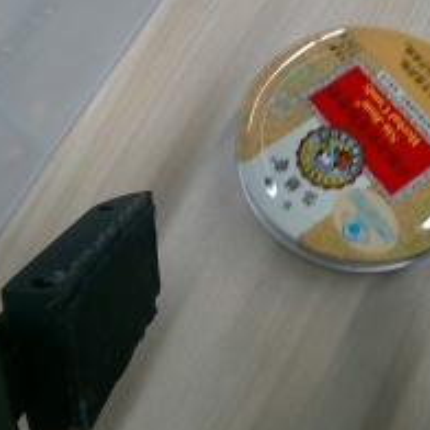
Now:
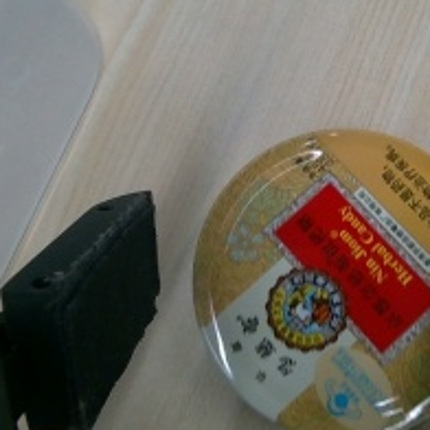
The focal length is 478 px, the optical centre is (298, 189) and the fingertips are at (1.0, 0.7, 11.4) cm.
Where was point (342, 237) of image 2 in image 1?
[364, 106]
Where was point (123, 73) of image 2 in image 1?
out of view
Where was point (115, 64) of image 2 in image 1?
out of view
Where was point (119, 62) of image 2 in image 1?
out of view
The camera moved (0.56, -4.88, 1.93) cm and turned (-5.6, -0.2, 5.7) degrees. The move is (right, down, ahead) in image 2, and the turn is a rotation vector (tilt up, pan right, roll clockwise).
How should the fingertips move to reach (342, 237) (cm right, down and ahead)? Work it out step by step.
Same point in image 1: (364, 106)
Lens distortion: small
With the camera's turn undone = (364, 106) rotated by (5.6, 0.2, -5.7) degrees = (356, 50)
Shift in y = 50 - 237 = -187 px
Pixels from centre = 50 - 189 = -139 px
Depth = (focal length * move down - pixels from centre * move ahead) / shift = (478 * (-4.88) - (-139) * 1.93) / (-187) = (-2332.64 - (-268.27)) / (-187) = -2064.37 / (-187) = 11.0 cm
Right of the camera = (x - centre x) * depth / focal length = (342 - 298) * 11.0 / 478 = 1.0 cm
Down from the camera = (y - centre y) * depth / focal length = (237 - 189) * 11.0 / 478 = 1.1 cm
Offset = (right, down, depth) - fingertips = (1.0, 1.1, 11.0) - (1.0, 0.7, 11.4) = (0.0, 0.4, -0.4) cm
Would the fingertips close on that exact spot? yes
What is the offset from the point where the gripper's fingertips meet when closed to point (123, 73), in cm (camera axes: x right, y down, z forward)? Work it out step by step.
Same point in image 1: out of view, so can't triangulate
Depth by eye: about 14.9 cm
Right of the camera = (x - centre x) * depth / focal length = (123 - 298) * 14.9 / 478 = -5.5 cm
Down from the camera = (y - centre y) * depth / focal length = (73 - 189) * 14.9 / 478 = -3.6 cm
Offset = (right, down, depth) - fingertips = (-5.5, -3.6, 14.9) - (1.0, 0.7, 11.4) = (-6.5, -4.3, 3.5) cm
Would the fingertips close on that exact spot? no
